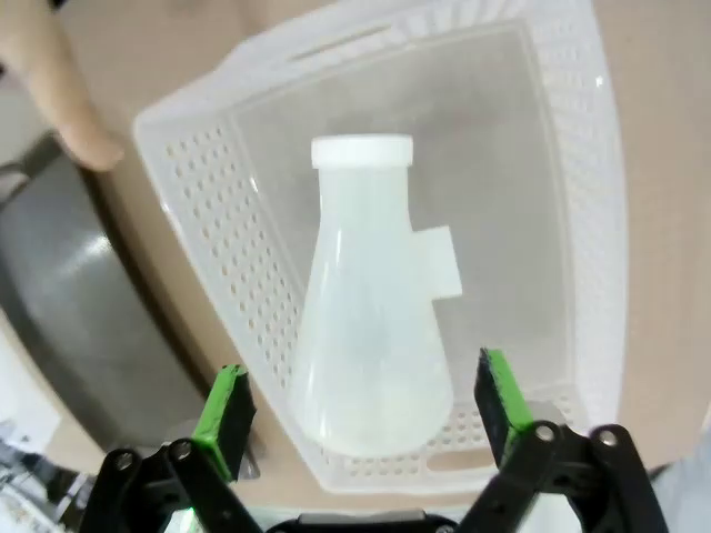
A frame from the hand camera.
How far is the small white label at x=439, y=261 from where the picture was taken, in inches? I'd estimate 10.3 in.
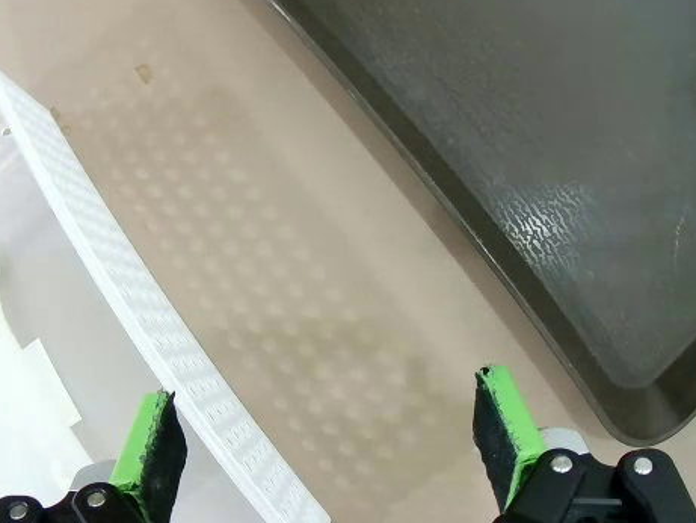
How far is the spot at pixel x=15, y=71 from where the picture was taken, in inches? I'd estimate 10.8 in.
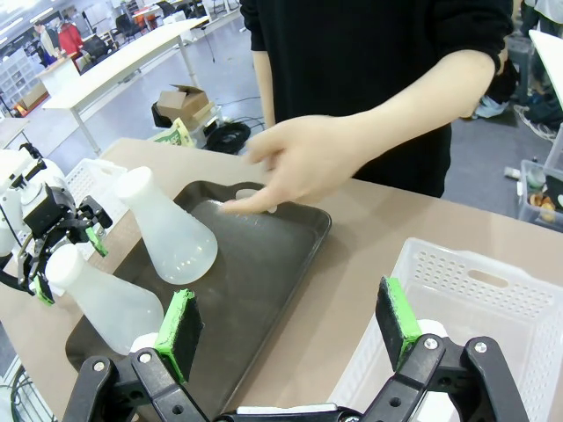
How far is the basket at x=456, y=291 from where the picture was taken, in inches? I'd estimate 13.7 in.
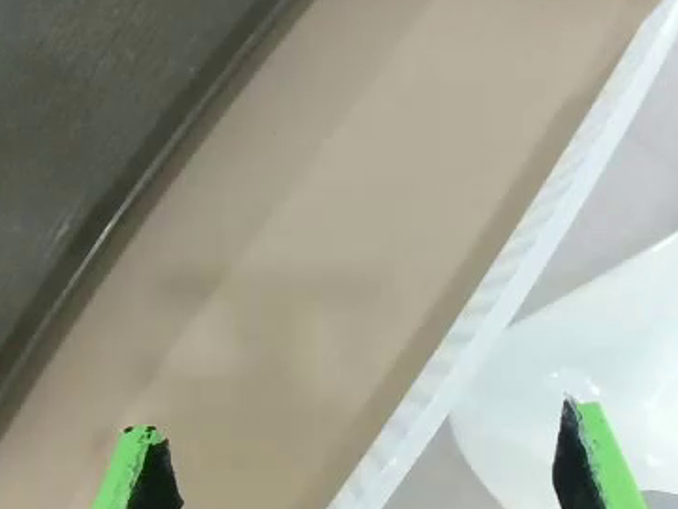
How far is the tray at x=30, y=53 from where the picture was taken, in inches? I'd estimate 9.8 in.
